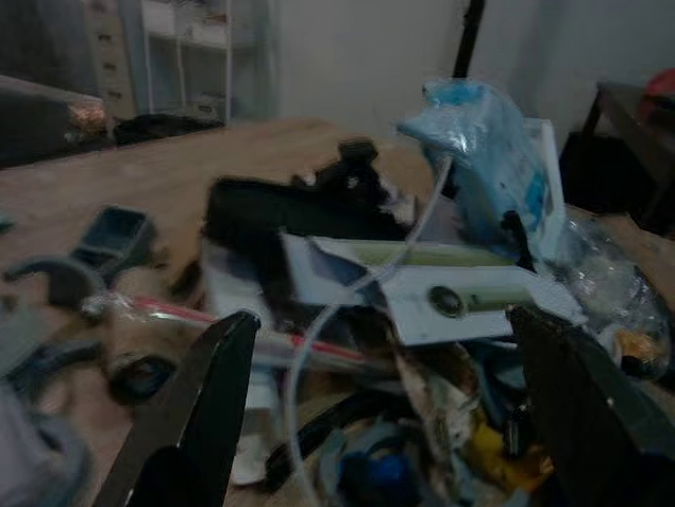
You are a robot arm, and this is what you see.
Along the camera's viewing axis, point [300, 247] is 29 cm out.
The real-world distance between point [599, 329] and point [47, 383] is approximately 36 cm.
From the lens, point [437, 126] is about 33 cm away.
